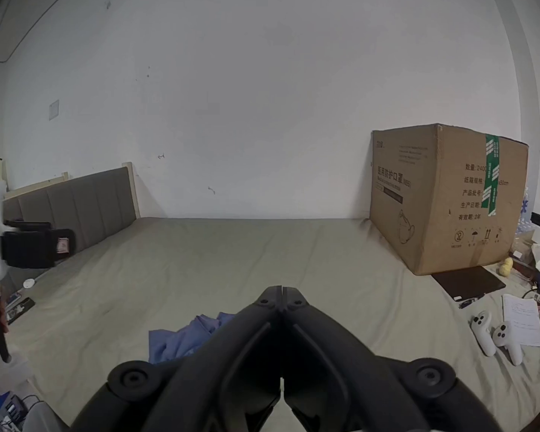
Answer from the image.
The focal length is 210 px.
Relative to the camera, the point at 93,192 sits at a depth of 91cm.
A straight line from the point at 93,192 to the point at 370,170 would be 154cm long.
The point at 141,183 is at a depth of 129cm.
In the depth comparison of the point at 370,170 and the point at 274,273, the closer one is the point at 274,273.
